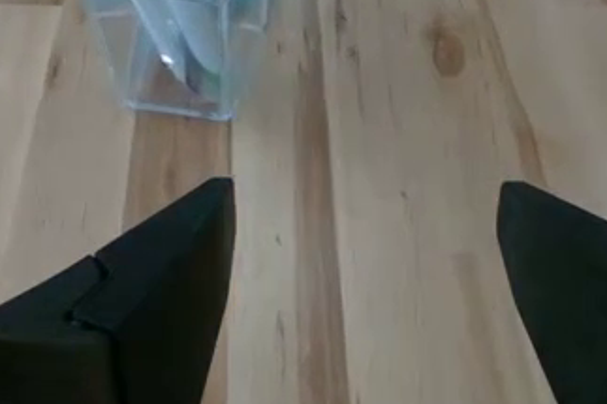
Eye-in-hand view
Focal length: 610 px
Distance between end-effector fingertips and the station near [363, 192]? Use metres.

0.159m

